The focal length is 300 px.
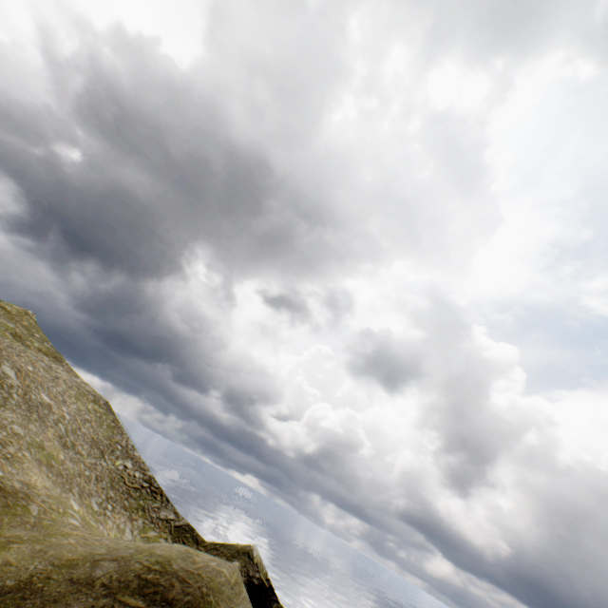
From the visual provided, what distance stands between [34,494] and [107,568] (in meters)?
9.63

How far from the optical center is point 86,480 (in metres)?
30.7

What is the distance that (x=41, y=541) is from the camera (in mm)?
14797

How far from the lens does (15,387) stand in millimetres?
28391

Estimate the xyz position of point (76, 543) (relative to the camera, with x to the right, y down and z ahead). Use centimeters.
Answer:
(-1159, 1222, 1548)

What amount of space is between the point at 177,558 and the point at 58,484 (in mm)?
16356

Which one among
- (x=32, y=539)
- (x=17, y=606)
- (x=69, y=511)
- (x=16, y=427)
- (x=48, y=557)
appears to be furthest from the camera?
(x=16, y=427)

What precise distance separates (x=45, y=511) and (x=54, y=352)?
44178mm

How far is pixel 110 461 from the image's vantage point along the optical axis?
36.2 meters

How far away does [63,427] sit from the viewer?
31.8 meters

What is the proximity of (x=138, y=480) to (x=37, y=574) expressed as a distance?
28.3 meters

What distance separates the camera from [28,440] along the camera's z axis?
2452cm

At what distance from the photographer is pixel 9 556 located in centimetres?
1321

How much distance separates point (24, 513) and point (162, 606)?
1054cm

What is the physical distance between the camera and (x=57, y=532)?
16594mm

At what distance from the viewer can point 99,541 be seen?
54.3 ft

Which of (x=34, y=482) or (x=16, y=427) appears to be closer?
(x=34, y=482)

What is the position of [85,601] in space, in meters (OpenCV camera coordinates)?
(-8.61, 11.71, 11.95)

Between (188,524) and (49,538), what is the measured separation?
2475 centimetres

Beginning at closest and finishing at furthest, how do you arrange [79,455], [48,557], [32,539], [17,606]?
[17,606], [48,557], [32,539], [79,455]

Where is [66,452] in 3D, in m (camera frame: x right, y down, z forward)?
(-23.33, 14.63, 29.92)

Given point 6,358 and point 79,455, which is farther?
point 79,455

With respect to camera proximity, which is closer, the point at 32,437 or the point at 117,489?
the point at 32,437
